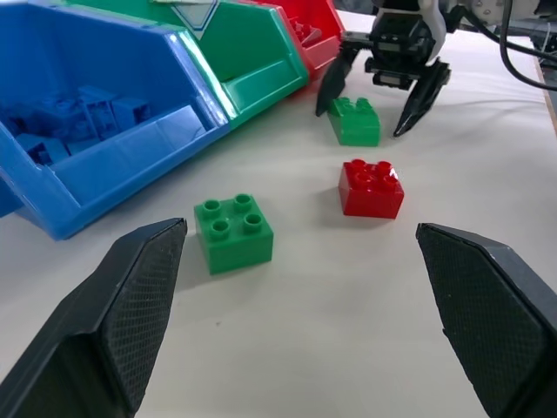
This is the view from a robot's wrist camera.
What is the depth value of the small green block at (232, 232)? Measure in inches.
approx. 6 in
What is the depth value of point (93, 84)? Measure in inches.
approx. 10 in
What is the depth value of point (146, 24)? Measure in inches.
approx. 8 in
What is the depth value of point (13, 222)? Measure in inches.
approx. 7 in
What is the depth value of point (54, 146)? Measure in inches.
approx. 8 in
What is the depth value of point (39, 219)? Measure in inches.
approx. 6 in
